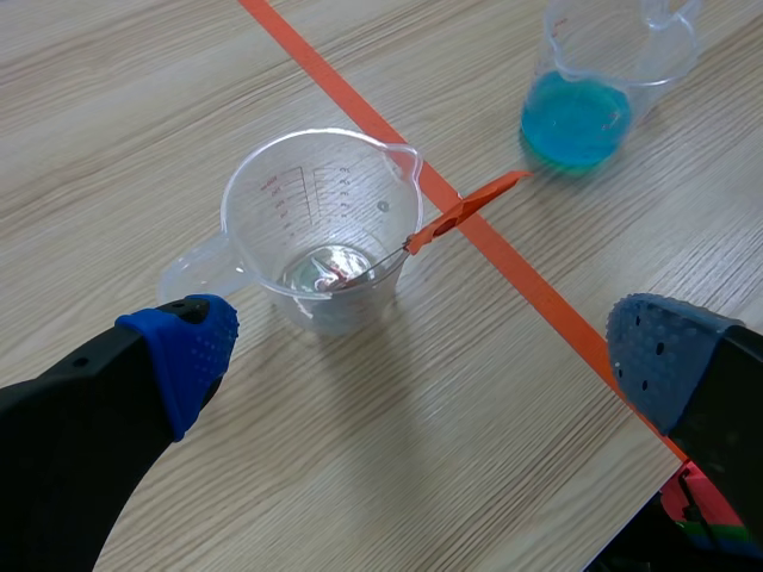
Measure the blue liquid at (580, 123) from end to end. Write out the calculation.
Physical size ≈ 7.1 cm
Edges: (526, 102), (621, 140)
Apparent size = √((621 − 526)² + (140 − 102)²) = 102 px
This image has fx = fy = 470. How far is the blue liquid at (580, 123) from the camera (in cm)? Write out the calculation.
Distance from the camera = focal length × physical size / apparent size = 470 × 7.1 / 102 = 32.7 cm
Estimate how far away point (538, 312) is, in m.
0.299
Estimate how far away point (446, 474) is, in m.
0.258
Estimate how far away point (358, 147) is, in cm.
24.2
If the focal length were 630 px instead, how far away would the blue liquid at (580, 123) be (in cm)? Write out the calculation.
Distance from the camera = focal length × physical size / apparent size = 630 × 7.1 / 102 = 43.9 cm
